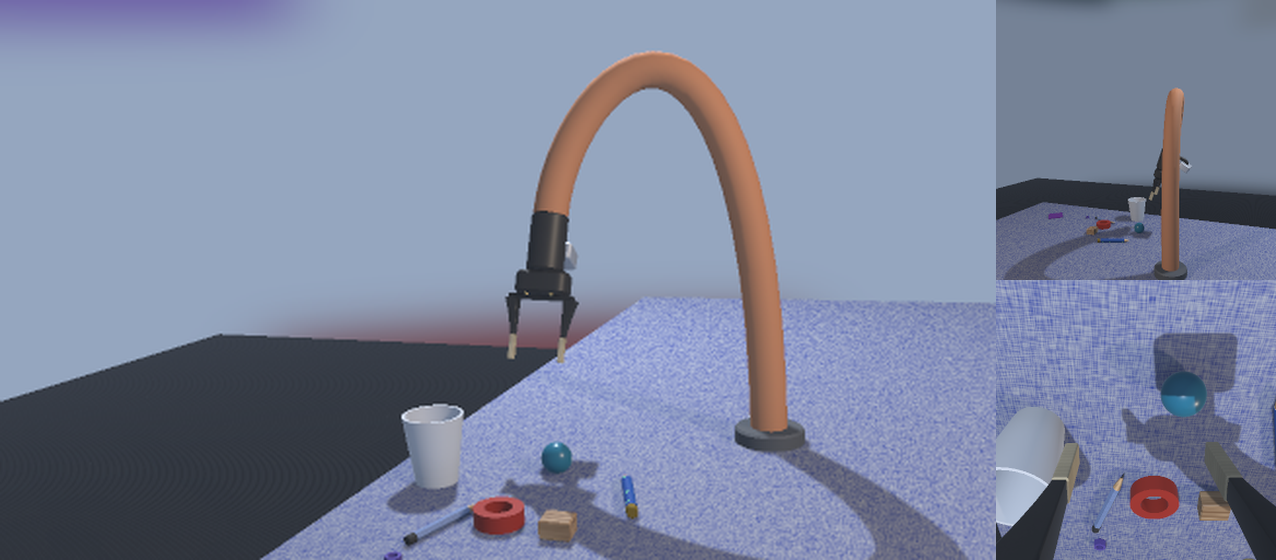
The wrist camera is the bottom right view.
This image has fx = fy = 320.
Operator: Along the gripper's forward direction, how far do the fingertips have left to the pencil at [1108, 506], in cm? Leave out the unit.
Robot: 19.0
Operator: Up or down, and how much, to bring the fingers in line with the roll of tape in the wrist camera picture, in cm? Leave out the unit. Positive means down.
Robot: 16.4
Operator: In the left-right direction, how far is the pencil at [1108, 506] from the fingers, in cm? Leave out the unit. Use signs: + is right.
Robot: -2.7
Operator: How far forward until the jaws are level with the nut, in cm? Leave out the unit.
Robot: 22.3
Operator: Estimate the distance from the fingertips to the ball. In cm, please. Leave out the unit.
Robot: 10.8
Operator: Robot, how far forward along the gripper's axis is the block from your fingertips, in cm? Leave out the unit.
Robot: 16.9
